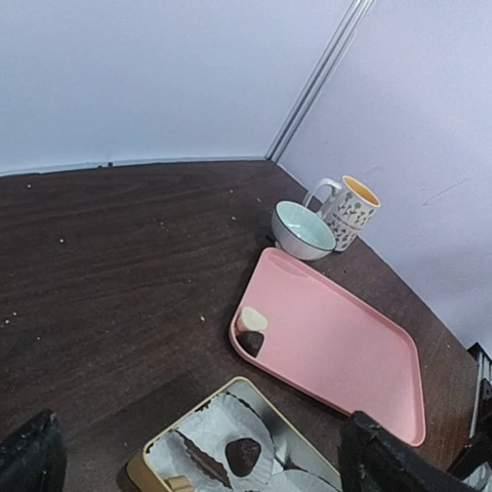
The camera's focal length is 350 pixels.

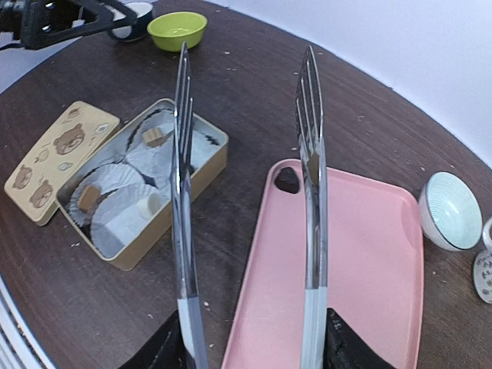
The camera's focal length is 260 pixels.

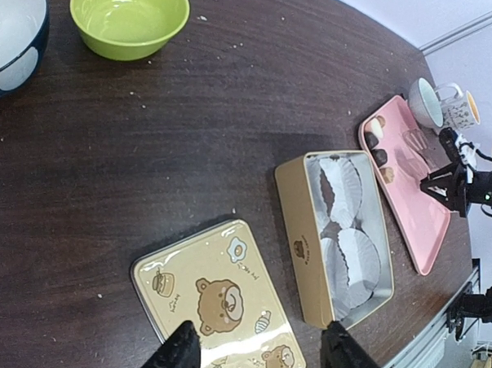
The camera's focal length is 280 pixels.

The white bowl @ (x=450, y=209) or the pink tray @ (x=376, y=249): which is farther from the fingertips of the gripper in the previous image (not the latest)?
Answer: white bowl
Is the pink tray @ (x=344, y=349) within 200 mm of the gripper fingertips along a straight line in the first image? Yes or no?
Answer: No
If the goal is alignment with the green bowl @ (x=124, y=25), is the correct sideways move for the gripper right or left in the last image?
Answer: left
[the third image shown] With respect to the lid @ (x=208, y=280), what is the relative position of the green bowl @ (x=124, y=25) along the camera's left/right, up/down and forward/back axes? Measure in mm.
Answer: 94 to the left / 250 up / 6 back
